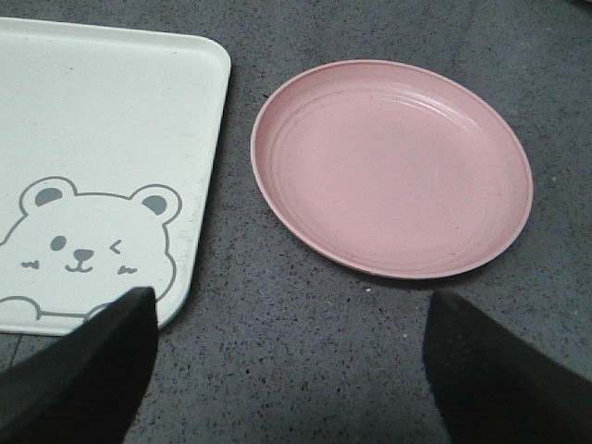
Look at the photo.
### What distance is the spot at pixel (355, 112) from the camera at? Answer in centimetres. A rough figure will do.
37

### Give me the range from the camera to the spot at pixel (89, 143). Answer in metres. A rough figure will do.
0.34

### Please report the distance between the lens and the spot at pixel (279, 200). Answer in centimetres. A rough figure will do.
31

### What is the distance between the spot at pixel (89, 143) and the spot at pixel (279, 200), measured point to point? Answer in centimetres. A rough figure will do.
15

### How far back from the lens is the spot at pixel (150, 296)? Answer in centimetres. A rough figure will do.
11

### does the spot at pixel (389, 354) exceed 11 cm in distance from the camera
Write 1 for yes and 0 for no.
1

